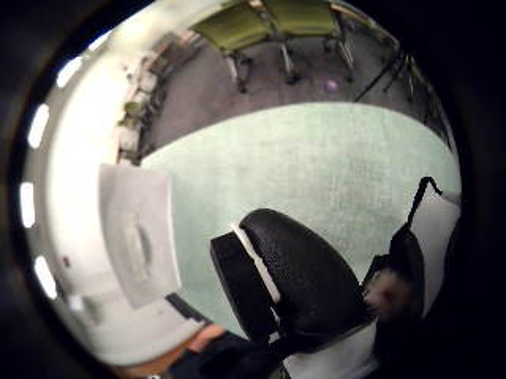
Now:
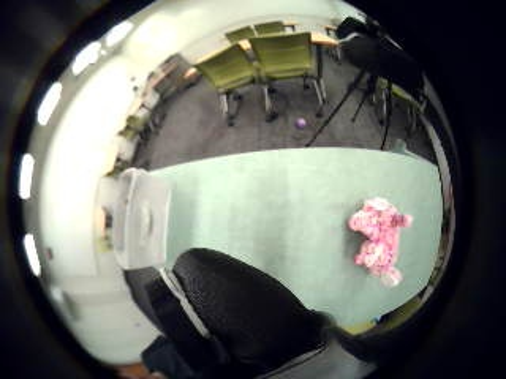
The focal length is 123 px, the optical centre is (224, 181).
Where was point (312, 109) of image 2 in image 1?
[340, 73]
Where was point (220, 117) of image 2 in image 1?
[229, 84]
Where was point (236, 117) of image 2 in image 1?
[249, 82]
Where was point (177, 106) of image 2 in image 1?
[178, 83]
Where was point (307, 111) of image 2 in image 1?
[335, 74]
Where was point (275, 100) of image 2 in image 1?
[295, 61]
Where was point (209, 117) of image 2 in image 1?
[216, 87]
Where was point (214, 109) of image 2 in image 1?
[220, 78]
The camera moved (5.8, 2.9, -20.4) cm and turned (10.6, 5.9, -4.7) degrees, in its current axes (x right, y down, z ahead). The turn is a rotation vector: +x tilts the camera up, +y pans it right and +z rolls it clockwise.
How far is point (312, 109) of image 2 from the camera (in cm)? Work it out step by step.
Match in image 1: (340, 73)
Lens distortion: too large to triangulate
Depth by eye ≈ 91.6 cm
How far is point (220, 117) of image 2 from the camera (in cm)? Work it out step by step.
Match in image 1: (229, 84)
Lens distortion: too large to triangulate
Depth by eye ≈ 145.0 cm
